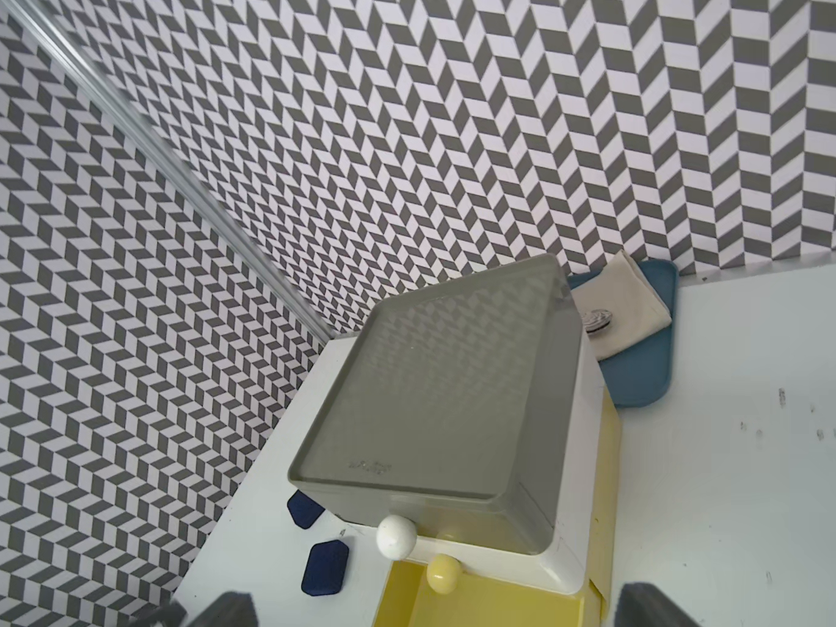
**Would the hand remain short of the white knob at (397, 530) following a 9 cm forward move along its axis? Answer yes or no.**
Yes.

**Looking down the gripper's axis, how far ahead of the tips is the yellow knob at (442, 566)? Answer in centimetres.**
Around 16 cm.

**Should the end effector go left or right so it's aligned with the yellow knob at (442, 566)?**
Right.

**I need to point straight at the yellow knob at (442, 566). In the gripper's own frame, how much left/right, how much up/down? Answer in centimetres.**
2 cm right and 18 cm down.

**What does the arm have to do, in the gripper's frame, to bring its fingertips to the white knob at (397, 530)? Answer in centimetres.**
1 cm left, 13 cm down and 14 cm forward.

